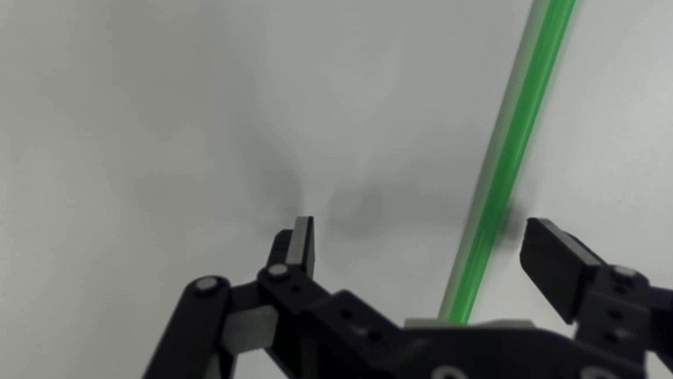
I'm wondering how far the point at x=313, y=348 is from the green straw at x=516, y=142. Give it in centimeters. Format: JSON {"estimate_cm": 10.9}
As seen in the photo, which lies farther from the camera: the point at x=46, y=375 or the table at x=89, y=120? Format: JSON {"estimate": "point at x=46, y=375"}
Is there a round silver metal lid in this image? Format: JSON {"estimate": false}
Find the depth of the point at x=276, y=29. Give it in centimeters. Format: JSON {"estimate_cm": 14.3}
How far is the point at x=199, y=218 from where the picture was taken in centimeters? Format: JSON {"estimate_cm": 16.9}
